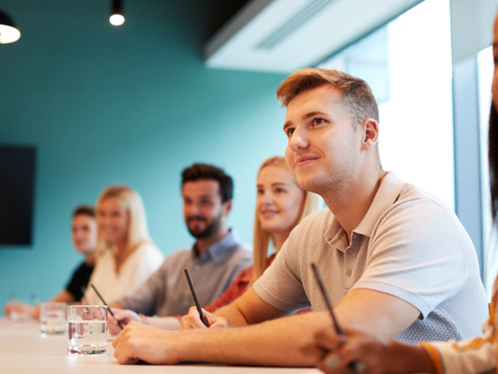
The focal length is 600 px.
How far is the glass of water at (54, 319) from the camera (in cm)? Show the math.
Opposite edges: (53, 302), (53, 334)
Real size ~ 12.9 cm
Size in the image = 334 - 302 = 32 px
Depth = focal length * real size / size in the image = 600 * 12.9 / 32 = 241.9 cm
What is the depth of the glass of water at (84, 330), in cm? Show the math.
Opposite edges: (86, 305), (86, 354)
Real size ~ 12.1 cm
Size in the image = 354 - 305 = 49 px
Depth = focal length * real size / size in the image = 600 * 12.1 / 49 = 148.2 cm
